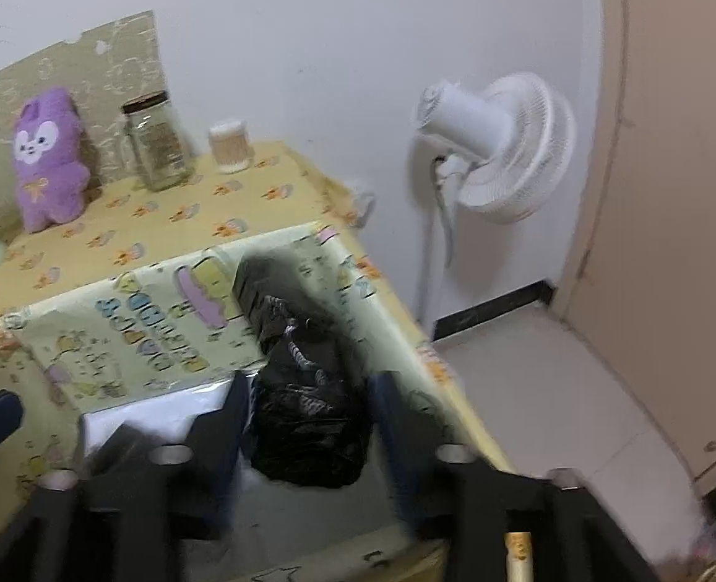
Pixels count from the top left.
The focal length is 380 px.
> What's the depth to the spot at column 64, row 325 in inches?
6.1
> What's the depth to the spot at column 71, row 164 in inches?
17.0
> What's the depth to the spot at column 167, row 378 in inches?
7.8
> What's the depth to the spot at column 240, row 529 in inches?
6.1
